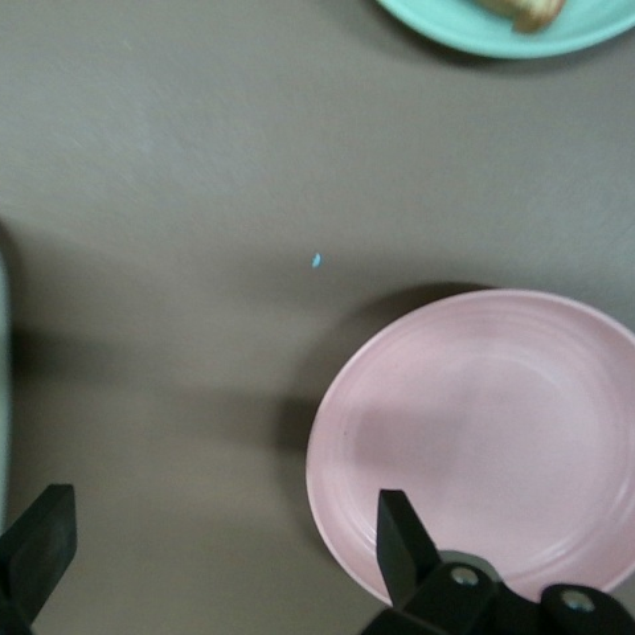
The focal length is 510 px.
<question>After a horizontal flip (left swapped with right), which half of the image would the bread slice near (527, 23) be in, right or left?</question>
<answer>left</answer>
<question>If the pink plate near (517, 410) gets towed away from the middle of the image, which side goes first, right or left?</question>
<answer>right</answer>
